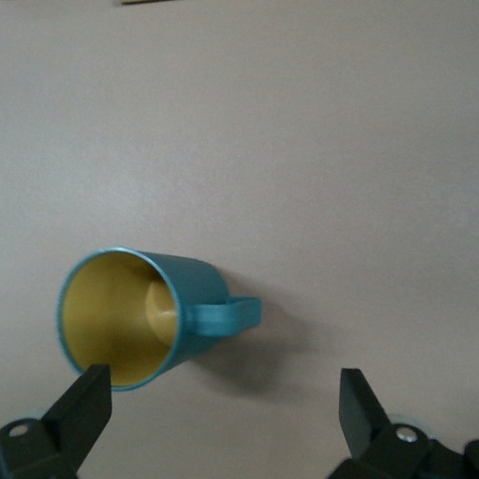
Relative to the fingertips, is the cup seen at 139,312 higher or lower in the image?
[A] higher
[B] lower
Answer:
A
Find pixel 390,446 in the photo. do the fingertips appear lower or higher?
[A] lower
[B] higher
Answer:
B
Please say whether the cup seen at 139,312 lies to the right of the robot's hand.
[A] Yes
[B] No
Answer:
B
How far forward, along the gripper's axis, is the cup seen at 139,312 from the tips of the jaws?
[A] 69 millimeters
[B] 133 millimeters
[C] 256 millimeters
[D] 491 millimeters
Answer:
B
